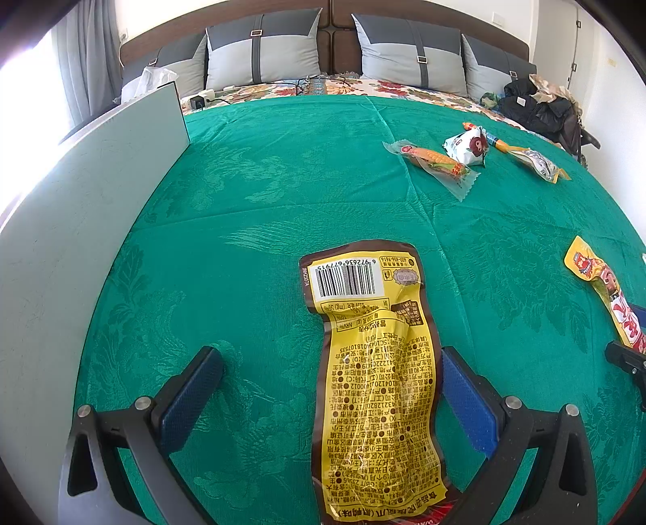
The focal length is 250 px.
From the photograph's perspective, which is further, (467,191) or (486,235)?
(467,191)

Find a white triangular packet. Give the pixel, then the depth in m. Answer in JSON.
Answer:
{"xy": [468, 145], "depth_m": 0.209}

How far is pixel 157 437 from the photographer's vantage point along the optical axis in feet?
0.170

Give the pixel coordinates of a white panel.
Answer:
[81, 202]

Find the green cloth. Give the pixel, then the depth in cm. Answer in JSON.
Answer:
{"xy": [242, 202], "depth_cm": 18.3}

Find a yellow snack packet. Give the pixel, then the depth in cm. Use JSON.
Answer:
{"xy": [376, 388], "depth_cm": 9.3}

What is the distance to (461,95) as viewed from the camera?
874 mm

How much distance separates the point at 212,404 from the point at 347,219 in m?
0.141

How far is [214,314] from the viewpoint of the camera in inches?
4.98

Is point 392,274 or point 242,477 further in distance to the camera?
point 392,274

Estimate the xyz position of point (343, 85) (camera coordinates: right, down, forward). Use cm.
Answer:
(6.6, -74.0, 75.0)

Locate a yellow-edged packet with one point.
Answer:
(537,164)

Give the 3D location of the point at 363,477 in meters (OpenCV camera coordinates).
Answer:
(0.014, 0.076, 0.071)

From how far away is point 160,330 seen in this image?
119 millimetres

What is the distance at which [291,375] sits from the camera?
108 mm

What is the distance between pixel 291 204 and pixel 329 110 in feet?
0.827

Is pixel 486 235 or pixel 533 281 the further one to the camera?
pixel 486 235

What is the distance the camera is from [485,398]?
0.066m

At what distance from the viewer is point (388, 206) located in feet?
0.584

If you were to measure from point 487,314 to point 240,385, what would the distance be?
14.0 centimetres

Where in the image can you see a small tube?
(491, 139)

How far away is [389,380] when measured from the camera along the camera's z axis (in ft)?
0.307

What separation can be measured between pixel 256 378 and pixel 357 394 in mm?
48
